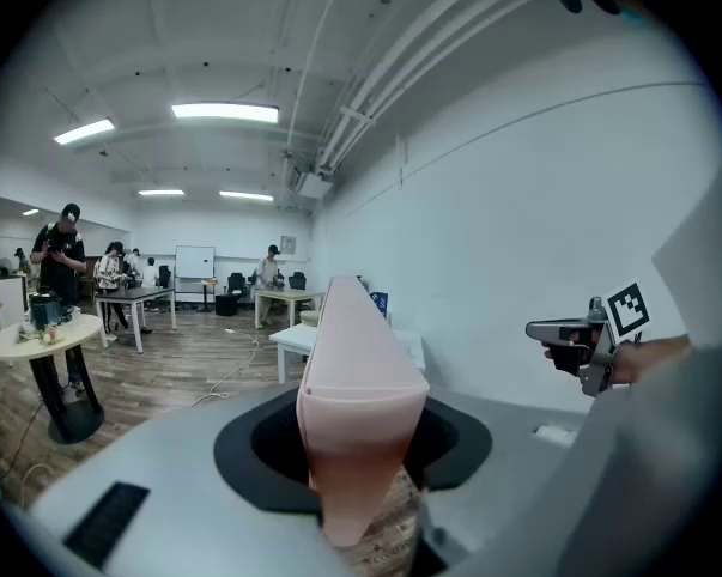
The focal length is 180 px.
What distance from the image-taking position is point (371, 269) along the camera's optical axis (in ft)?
7.190

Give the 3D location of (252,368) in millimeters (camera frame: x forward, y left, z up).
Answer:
(1911, 1332, -988)

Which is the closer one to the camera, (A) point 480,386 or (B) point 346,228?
(A) point 480,386

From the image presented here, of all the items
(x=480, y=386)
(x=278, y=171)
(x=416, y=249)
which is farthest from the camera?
(x=278, y=171)

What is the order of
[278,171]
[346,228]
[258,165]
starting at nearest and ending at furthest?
[346,228], [258,165], [278,171]

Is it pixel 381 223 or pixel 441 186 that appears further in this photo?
pixel 381 223

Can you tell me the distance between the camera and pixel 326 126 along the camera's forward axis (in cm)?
211.0

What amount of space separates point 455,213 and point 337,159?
196.1cm

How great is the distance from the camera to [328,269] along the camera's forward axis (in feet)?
12.452

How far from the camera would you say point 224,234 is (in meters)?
4.469

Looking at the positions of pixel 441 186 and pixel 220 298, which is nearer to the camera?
pixel 441 186

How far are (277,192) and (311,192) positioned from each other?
1602mm

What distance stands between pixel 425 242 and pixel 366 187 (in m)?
1.444

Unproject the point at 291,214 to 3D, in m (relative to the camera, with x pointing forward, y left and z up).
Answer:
(5.335, 2.220, 2.378)

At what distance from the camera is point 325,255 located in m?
4.069

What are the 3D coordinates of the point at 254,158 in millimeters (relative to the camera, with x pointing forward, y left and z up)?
(2992, 2243, 2778)

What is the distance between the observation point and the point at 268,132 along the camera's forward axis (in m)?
2.307

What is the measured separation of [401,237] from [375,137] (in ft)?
5.545

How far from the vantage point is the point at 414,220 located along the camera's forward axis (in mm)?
1516

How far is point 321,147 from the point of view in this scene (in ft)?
7.713

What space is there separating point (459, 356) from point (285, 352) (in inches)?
44.86

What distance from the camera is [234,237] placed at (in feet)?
15.199

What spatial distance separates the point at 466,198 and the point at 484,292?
636 mm
